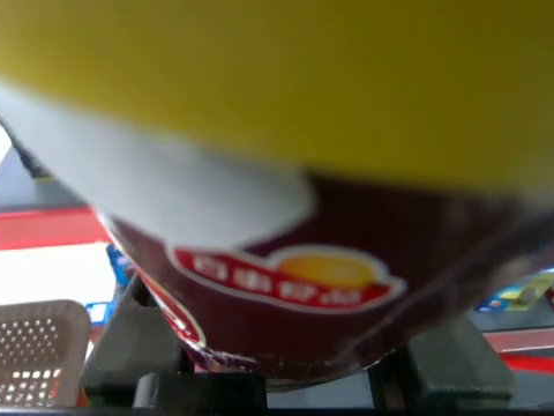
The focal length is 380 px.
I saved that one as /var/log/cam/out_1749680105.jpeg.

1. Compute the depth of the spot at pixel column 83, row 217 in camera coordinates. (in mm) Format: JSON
{"result_mm": 361}
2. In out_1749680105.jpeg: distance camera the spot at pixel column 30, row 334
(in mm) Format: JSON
{"result_mm": 334}
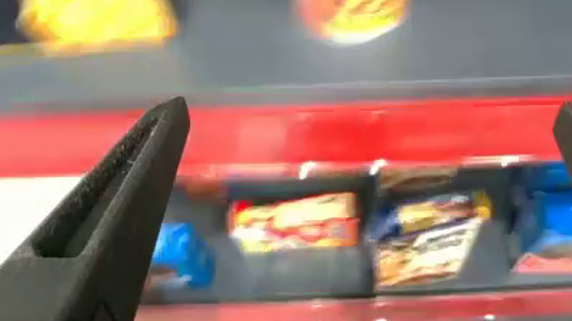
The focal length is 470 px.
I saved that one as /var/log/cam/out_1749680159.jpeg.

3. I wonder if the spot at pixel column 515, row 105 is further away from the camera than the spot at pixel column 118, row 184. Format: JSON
{"result": true}
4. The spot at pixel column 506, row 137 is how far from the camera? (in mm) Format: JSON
{"result_mm": 239}
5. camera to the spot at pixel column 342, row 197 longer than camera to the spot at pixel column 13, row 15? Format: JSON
{"result": true}
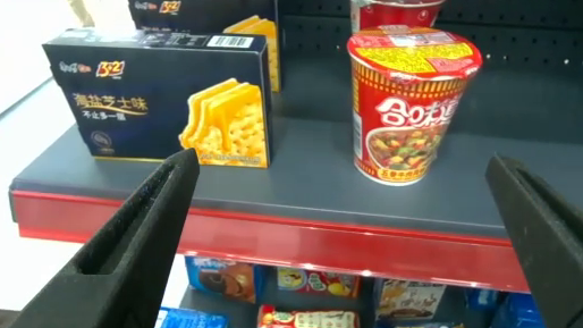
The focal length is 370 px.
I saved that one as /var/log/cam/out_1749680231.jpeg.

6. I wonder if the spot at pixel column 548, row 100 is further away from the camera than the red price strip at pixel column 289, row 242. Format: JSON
{"result": true}
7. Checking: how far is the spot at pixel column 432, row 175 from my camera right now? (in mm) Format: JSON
{"result_mm": 300}
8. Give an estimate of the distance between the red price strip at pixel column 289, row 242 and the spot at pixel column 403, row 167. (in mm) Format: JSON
{"result_mm": 102}
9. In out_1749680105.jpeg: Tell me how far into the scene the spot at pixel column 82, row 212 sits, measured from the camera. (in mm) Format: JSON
{"result_mm": 360}
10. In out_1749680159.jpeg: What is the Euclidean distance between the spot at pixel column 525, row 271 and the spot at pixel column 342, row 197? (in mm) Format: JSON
{"result_mm": 246}
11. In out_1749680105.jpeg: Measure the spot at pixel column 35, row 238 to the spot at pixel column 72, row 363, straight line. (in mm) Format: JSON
{"result_mm": 130}
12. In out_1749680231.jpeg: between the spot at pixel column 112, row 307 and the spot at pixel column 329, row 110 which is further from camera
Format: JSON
{"result": "spot at pixel column 329, row 110"}
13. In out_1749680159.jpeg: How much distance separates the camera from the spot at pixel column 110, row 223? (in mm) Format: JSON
{"result_mm": 86}
